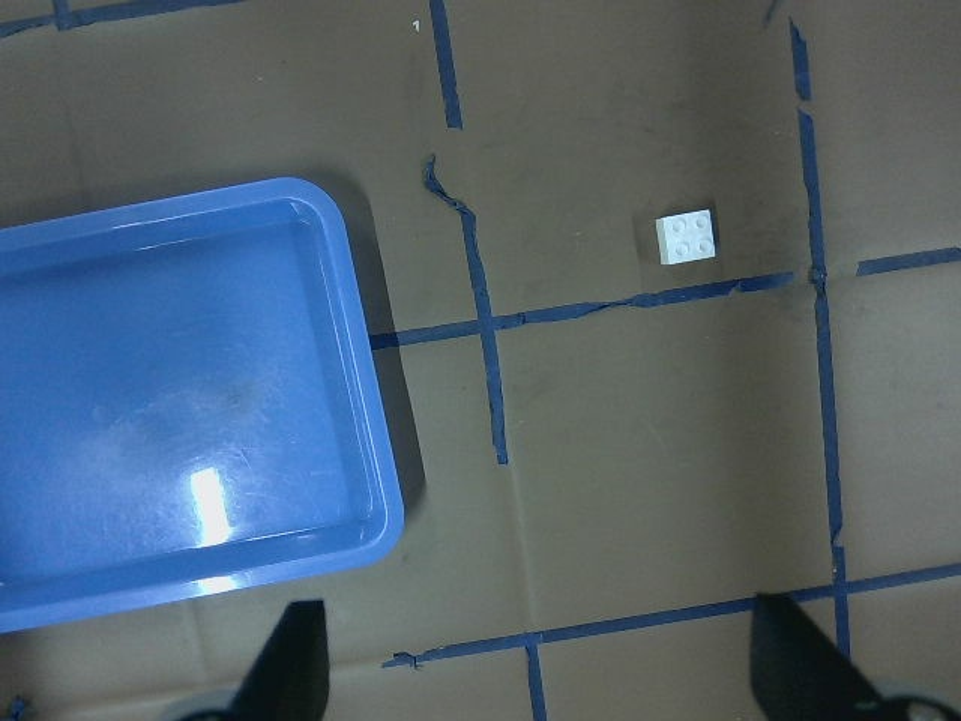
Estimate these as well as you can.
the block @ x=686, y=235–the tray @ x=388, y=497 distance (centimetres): 26.6
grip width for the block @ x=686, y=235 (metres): 0.039
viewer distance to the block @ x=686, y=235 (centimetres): 46.4
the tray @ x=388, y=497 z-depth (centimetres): 47.3
